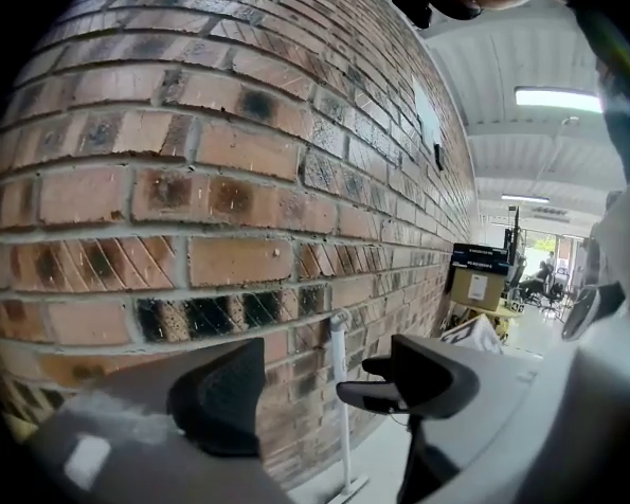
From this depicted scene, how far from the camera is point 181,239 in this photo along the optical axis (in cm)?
12.7

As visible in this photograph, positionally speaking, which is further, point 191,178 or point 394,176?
point 394,176

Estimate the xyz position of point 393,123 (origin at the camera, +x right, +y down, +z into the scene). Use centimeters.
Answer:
(17.7, -30.3, 29.1)

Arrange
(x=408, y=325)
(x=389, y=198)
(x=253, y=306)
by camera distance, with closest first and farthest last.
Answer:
1. (x=253, y=306)
2. (x=389, y=198)
3. (x=408, y=325)

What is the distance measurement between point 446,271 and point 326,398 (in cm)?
93.3

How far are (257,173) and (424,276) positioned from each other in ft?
1.994

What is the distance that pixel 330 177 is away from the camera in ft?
0.704

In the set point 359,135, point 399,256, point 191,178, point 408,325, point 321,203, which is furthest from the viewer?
point 408,325

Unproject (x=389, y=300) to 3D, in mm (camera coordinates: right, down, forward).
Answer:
(184, 121, 365)

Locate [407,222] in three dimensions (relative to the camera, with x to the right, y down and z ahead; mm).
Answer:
(234, -76, 369)

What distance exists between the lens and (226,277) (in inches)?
6.10

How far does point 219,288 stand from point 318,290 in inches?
5.12

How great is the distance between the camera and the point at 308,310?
223 mm

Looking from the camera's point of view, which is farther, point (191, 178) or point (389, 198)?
point (389, 198)

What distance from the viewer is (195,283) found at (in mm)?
138

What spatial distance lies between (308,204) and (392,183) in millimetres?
222

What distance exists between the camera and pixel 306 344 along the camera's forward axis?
22.9 cm

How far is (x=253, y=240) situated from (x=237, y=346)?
0.119m

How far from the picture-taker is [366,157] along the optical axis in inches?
9.92

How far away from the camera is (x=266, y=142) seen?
0.157 m

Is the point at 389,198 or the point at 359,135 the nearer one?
the point at 359,135

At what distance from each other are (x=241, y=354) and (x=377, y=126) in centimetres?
39.0

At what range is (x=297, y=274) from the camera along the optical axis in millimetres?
205
